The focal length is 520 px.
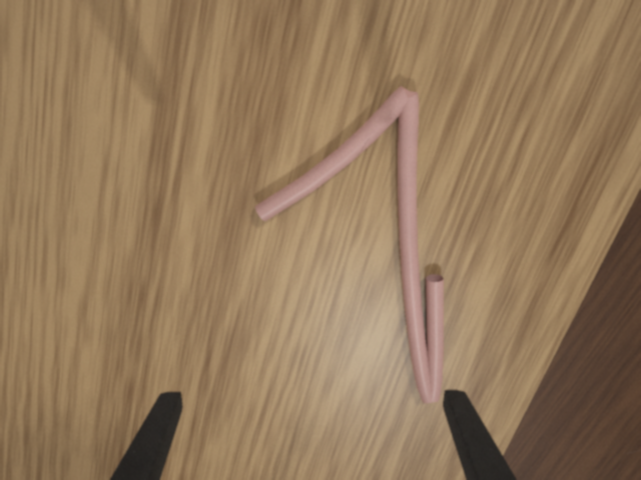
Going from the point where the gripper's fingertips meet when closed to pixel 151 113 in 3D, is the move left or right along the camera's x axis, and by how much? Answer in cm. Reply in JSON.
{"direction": "left", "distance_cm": 5.7}

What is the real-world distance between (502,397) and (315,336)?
8.8 cm

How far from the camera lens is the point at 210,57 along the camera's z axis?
173 millimetres

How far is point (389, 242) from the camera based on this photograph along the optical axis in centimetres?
20.0

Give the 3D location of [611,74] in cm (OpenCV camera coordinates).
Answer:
(10.0, -5.7, 17.7)

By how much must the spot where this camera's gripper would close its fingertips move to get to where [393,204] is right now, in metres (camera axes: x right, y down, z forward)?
(0.029, -0.053, 0.066)

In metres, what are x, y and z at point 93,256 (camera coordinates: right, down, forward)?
(-0.088, 0.006, 0.201)

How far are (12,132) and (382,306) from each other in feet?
0.497

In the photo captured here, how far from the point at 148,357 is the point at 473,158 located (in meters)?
0.154

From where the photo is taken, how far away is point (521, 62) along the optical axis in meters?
0.175

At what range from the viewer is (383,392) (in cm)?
22.7

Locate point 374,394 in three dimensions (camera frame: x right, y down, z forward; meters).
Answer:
(0.024, 0.068, 0.227)

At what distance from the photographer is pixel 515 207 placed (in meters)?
0.195

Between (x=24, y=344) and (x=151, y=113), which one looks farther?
(x=24, y=344)

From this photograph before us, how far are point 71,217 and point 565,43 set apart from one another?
18.6 centimetres

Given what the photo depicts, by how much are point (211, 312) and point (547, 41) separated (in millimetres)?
158

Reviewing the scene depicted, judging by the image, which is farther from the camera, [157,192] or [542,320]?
[542,320]

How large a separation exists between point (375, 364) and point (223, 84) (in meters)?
0.129

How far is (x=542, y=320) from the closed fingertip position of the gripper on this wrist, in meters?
0.127

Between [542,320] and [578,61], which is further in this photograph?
[542,320]

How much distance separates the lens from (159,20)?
0.169 m

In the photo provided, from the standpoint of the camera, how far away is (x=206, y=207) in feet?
0.635

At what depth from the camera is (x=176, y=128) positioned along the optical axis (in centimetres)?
18.2

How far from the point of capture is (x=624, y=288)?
209 millimetres
